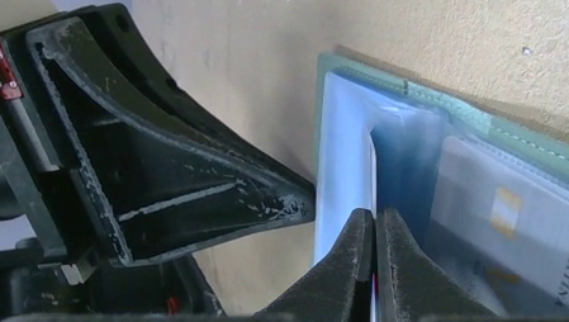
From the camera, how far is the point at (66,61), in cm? 20.8 centimetres.
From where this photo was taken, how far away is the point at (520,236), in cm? 12.7 centimetres.
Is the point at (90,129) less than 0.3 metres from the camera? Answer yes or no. Yes.
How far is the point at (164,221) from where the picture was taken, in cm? 24.4 centimetres.
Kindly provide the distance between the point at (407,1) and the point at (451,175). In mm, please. 60 millimetres.
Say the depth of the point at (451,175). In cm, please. 15.1 centimetres.
